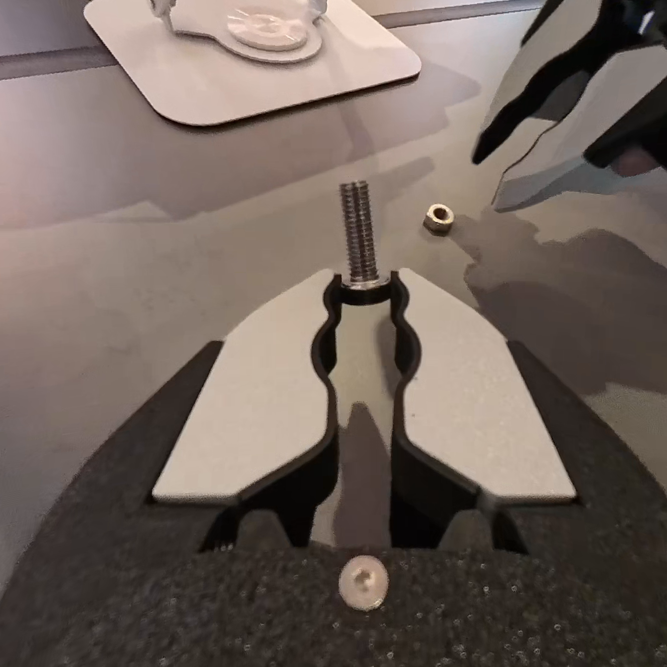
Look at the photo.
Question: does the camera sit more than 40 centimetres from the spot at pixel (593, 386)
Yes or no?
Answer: no

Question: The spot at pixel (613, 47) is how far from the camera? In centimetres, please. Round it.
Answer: approximately 16 centimetres

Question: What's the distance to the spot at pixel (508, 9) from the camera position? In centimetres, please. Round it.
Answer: approximately 42 centimetres

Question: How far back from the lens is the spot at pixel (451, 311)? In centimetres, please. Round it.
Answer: approximately 10 centimetres

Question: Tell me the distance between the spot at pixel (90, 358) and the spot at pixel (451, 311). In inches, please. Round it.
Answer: approximately 6 inches

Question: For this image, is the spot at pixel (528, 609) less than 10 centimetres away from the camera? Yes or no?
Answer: yes

